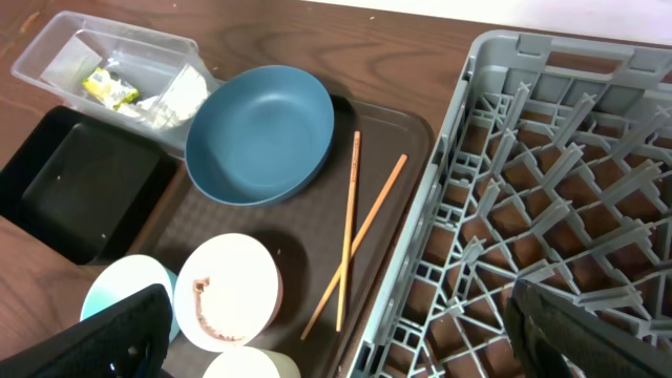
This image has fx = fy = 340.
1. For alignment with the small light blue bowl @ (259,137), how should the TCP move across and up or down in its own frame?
Move 105mm left and 64mm down.
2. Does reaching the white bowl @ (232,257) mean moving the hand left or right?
Left, judging by the image.
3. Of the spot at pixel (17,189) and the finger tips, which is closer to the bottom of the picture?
The finger tips are closer to the bottom edge than the spot at pixel (17,189).
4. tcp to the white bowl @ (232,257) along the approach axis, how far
The white bowl @ (232,257): 257mm.
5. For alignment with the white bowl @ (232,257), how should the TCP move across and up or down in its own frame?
You'd move 120mm left and 170mm down.
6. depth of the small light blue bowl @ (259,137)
Approximately 480mm.
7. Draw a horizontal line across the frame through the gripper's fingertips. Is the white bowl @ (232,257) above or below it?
The white bowl @ (232,257) appears above the gripper's fingertips in the frame.
